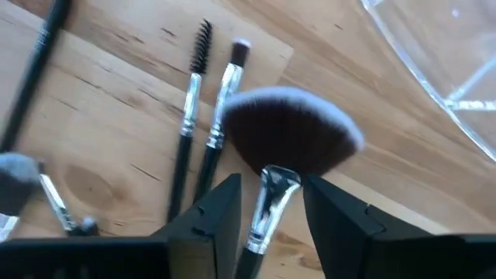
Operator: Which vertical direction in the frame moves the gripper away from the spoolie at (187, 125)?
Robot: Down
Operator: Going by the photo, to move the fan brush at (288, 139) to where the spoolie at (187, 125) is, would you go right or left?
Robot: Left
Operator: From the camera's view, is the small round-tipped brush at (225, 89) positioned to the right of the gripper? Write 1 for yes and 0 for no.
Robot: 0
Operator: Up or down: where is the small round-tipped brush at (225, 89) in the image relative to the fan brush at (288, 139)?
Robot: Up
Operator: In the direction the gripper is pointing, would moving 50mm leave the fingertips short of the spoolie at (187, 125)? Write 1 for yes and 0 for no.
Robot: 0
